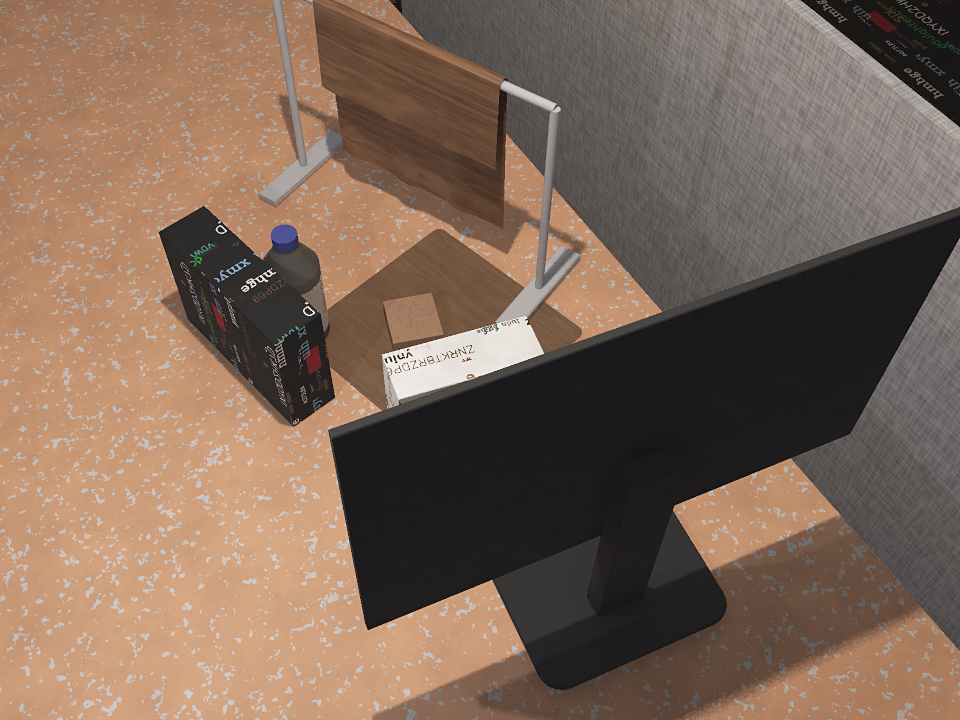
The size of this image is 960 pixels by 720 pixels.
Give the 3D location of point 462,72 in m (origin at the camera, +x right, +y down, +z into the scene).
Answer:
(-0.019, -0.319, 1.160)

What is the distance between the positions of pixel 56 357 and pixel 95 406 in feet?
0.318

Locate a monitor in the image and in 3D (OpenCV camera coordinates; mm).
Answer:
[621,453], at (119, 79, 882)

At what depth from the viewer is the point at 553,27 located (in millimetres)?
1822

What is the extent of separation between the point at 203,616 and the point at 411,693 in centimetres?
23.7

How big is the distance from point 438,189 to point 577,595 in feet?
1.845

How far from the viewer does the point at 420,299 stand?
1.328m

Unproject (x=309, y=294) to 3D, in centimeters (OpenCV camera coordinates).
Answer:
(-20.1, -7.7, 123.6)

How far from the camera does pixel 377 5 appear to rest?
1.738m

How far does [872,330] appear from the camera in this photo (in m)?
0.904

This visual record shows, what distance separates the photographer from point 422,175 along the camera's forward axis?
1.370 metres

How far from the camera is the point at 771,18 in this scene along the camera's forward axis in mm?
1331

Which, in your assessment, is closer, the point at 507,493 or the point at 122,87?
the point at 507,493

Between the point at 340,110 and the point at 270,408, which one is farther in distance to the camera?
the point at 340,110

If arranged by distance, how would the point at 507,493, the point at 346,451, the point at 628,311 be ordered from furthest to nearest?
the point at 628,311, the point at 507,493, the point at 346,451

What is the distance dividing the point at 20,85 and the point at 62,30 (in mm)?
141

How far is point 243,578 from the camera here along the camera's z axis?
3.708 feet

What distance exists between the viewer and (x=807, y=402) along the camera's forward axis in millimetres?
966
